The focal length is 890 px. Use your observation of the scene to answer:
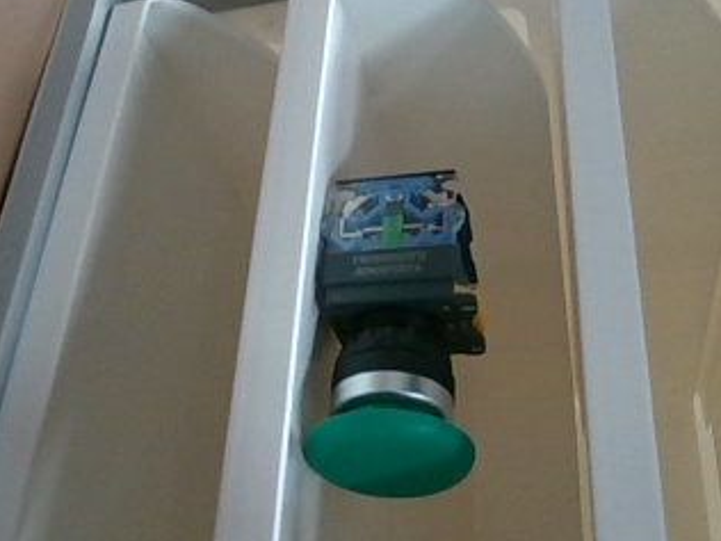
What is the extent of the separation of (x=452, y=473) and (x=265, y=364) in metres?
0.047

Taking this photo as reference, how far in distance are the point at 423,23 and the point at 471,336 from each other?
0.338 ft

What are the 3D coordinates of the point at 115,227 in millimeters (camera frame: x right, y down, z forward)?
(-66, -11, 235)

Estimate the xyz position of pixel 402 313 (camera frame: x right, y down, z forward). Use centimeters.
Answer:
(0.9, 1.0, 19.6)

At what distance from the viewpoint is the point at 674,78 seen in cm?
28.5

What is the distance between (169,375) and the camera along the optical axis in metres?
0.247

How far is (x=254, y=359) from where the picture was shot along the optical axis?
0.179 metres

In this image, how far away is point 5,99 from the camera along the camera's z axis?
23.8cm

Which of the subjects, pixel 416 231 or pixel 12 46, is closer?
pixel 416 231

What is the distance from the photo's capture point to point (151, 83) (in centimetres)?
26.0

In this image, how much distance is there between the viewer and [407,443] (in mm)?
182

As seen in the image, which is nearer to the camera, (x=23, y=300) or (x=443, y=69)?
(x=23, y=300)

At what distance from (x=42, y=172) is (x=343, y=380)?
0.105 metres

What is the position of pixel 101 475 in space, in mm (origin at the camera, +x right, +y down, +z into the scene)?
(-64, 51, 214)

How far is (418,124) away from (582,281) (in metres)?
0.099

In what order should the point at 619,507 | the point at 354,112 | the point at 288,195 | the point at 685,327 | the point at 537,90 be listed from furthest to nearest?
the point at 685,327 → the point at 537,90 → the point at 354,112 → the point at 288,195 → the point at 619,507

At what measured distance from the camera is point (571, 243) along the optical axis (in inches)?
7.77

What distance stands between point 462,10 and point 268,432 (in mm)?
146

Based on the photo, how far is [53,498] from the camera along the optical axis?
0.654ft

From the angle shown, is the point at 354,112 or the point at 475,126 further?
the point at 475,126

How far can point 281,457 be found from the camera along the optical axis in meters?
0.167

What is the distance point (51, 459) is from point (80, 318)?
3.6 cm

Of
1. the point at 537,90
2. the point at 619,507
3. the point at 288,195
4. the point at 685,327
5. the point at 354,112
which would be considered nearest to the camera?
the point at 619,507
